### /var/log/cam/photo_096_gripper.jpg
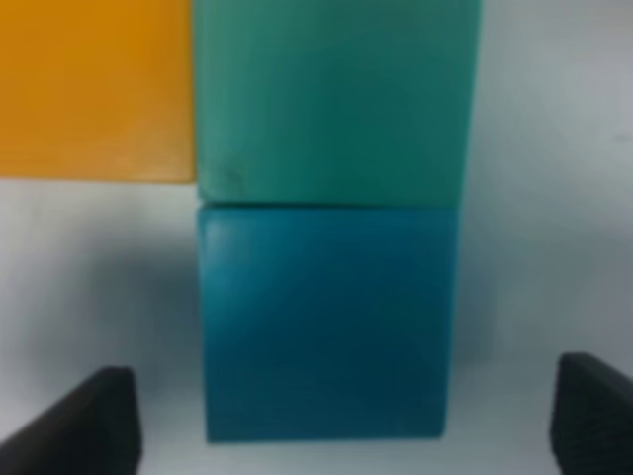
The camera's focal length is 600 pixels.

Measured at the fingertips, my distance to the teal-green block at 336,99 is 60 mm.
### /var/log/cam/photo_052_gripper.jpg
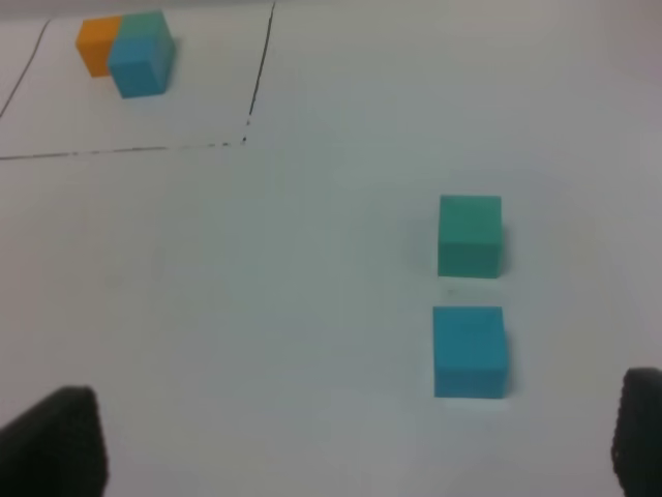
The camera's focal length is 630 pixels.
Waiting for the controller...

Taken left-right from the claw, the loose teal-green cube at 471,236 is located 94 mm to the right.
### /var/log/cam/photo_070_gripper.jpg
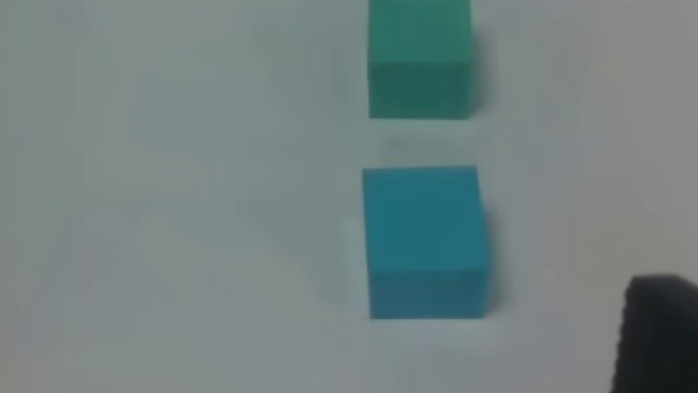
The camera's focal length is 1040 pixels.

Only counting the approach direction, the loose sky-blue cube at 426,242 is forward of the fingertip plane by 201 mm.
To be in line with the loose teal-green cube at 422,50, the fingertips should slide 93 mm to the right.
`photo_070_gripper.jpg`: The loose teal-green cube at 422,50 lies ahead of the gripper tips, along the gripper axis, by 275 mm.
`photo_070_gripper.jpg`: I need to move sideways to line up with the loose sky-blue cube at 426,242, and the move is 80 mm to the right.
